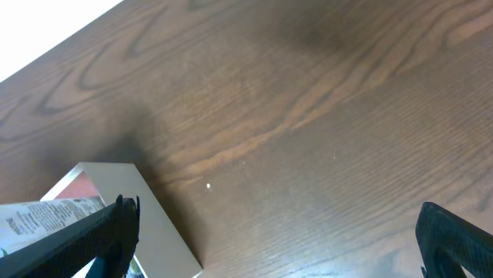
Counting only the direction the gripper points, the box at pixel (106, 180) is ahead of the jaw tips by 219 mm.
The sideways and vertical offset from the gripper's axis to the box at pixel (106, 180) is 218 mm left and 147 mm down.
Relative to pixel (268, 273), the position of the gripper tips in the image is higher.
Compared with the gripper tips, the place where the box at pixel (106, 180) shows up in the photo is higher.
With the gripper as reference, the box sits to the left.
